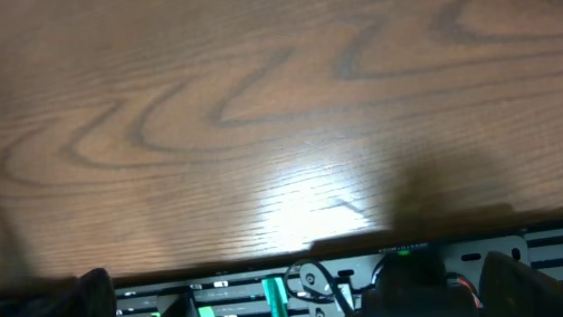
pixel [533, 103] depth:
30.2 centimetres.
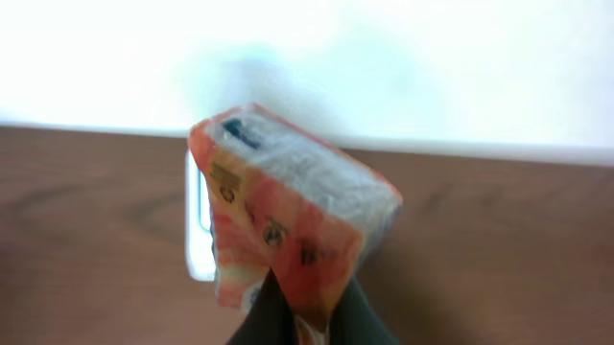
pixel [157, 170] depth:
35.2 centimetres.
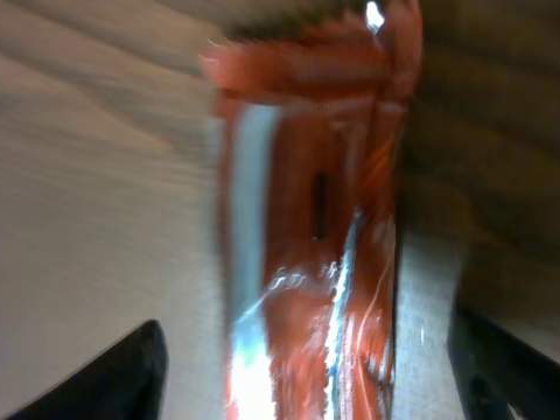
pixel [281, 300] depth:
9.9 centimetres.
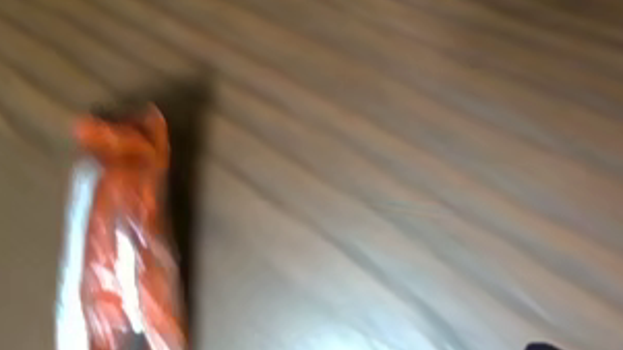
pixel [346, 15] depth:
19.4 centimetres.
